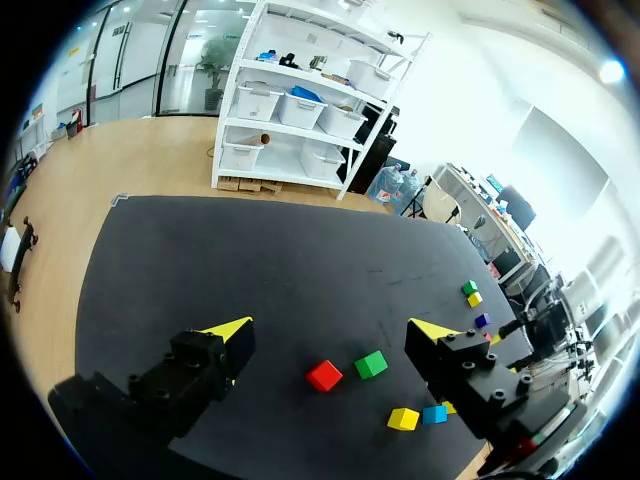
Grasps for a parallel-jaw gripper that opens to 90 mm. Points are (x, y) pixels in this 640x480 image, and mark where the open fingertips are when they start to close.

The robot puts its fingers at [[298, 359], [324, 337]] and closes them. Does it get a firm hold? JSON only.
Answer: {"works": false, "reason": "misses"}

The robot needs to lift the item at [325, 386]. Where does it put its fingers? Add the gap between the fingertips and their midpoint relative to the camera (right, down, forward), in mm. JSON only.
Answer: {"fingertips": [[307, 356], [334, 396]], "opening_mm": 66, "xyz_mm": [-12, 170, 232]}

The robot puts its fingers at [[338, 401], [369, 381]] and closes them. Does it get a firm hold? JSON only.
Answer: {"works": false, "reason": "finger_hits_object"}

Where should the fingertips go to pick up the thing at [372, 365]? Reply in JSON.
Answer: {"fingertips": [[362, 343], [380, 384]]}

